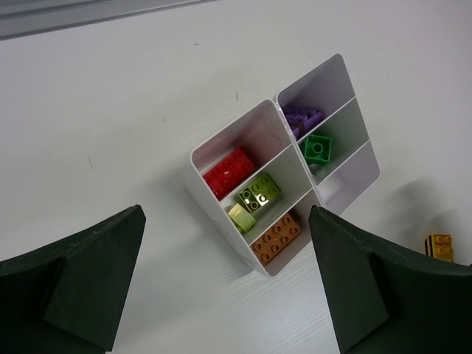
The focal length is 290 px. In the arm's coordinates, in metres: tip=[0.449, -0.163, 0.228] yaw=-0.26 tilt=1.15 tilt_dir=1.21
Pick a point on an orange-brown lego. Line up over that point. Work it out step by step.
Orange-brown lego: pixel (269, 245)
Spot straight below the gripper: (193, 238)
Error right in the picture ≈ 0.089 m
Error up in the picture ≈ -0.009 m
Picture right, in the arm's axes = (cos(yaw), sin(yaw)) = (cos(-0.26), sin(-0.26)) = (0.966, -0.257)
Picture up, in the arm's axes = (-sin(yaw), cos(yaw)) = (0.257, 0.966)
Move = error right * picture right + error up * picture up = 0.089 * (0.966, -0.257) + (-0.009) * (0.257, 0.966) = (0.084, -0.032) m
Target = tip + move = (0.449, -0.163) + (0.084, -0.032) = (0.533, -0.195) m
Distance to move = sqrt(0.084^2 + (-0.032)^2) = 0.090 m
Lined up to begin with (within 0.02 m)? 0.090 >= 0.02, so no
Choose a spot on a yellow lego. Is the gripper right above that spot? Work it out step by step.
Yellow lego: pixel (438, 245)
Spot straight below the gripper: (193, 238)
Error right in the picture ≈ 0.351 m
Error up in the picture ≈ -0.009 m
Picture right, in the arm's axes = (cos(yaw), sin(yaw)) = (cos(-0.26), sin(-0.26)) = (0.966, -0.257)
Picture up, in the arm's axes = (-sin(yaw), cos(yaw)) = (0.257, 0.966)
Move = error right * picture right + error up * picture up = 0.351 * (0.966, -0.257) + (-0.009) * (0.257, 0.966) = (0.337, -0.099) m
Target = tip + move = (0.449, -0.163) + (0.337, -0.099) = (0.786, -0.262) m
Distance to move = sqrt(0.337^2 + (-0.099)^2) = 0.351 m
Lined up (within 0.02 m)? 0.351 >= 0.02, so no
